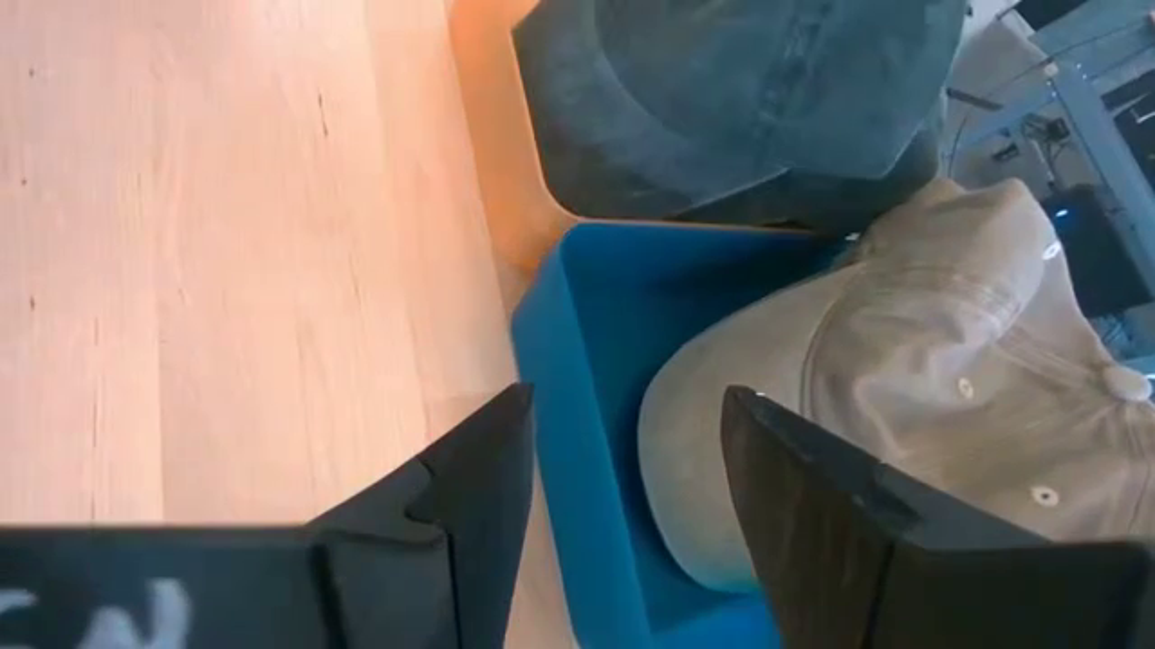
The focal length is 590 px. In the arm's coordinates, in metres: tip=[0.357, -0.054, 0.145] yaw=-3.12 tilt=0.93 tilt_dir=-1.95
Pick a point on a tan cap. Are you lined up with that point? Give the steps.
Tan cap: at (928, 350)
Where the gripper would land if it went straight down: (413, 527)
Offset right in the picture ≈ 0.166 m
Offset up in the picture ≈ 0.064 m
Picture right, in the arm's axes = (cos(yaw), sin(yaw)) = (cos(-3.12), sin(-3.12)) = (-1.000, -0.022)
Picture up, in the arm's axes = (-sin(yaw), cos(yaw)) = (0.022, -1.000)
Move = offset right × picture right + offset up × picture up = 0.166 × (-1.000, -0.022) + 0.064 × (0.022, -1.000) = (-0.165, -0.068) m
Target = tip + move = (0.357, -0.054) + (-0.165, -0.068) = (0.192, -0.122) m
Length of the move = √((-0.165)² + (-0.068)²) = 0.178 m
Lined up (within 0.02 m)? 0.178 ≥ 0.02, so no
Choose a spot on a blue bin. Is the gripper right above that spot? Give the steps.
Blue bin: at (639, 282)
Where the gripper would land if it went straight down: (413, 527)
Offset right in the picture ≈ 0.101 m
Offset up in the picture ≈ 0.134 m
Picture right, in the arm's axes = (cos(yaw), sin(yaw)) = (cos(-3.12), sin(-3.12)) = (-1.000, -0.022)
Picture up, in the arm's axes = (-sin(yaw), cos(yaw)) = (0.022, -1.000)
Move = offset right × picture right + offset up × picture up = 0.101 × (-1.000, -0.022) + 0.134 × (0.022, -1.000) = (-0.098, -0.136) m
Target = tip + move = (0.357, -0.054) + (-0.098, -0.136) = (0.259, -0.190) m
Length of the move = √((-0.098)² + (-0.136)²) = 0.168 m
Lined up (within 0.02 m)? 0.168 ≥ 0.02, so no
